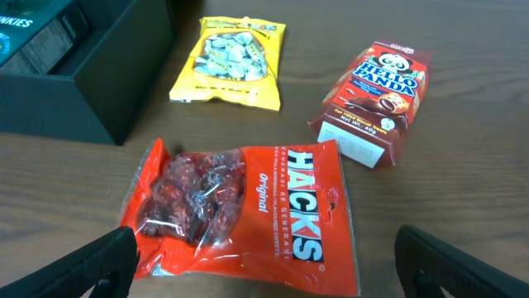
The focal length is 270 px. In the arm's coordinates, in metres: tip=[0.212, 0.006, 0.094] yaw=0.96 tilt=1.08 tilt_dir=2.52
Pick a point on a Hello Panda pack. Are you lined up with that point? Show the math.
Hello Panda pack: pixel (374, 98)
Spot straight below the gripper: (258, 295)
Error right in the picture ≈ 0.098 m
Error up in the picture ≈ 0.147 m
Picture right, in the arm's axes = (cos(yaw), sin(yaw)) = (cos(0.96), sin(0.96)) = (0.574, 0.819)
Picture up, in the arm's axes = (-sin(yaw), cos(yaw)) = (-0.819, 0.574)
Move = error right × picture right + error up × picture up = 0.098 × (0.574, 0.819) + 0.147 × (-0.819, 0.574) = (-0.064, 0.165) m
New position = tip + move = (0.212, 0.006) + (-0.064, 0.165) = (0.148, 0.171) m
Length of the move = √((-0.064)² + 0.165²) = 0.177 m
Lined up (within 0.02 m)? 0.177 ≥ 0.02, so no
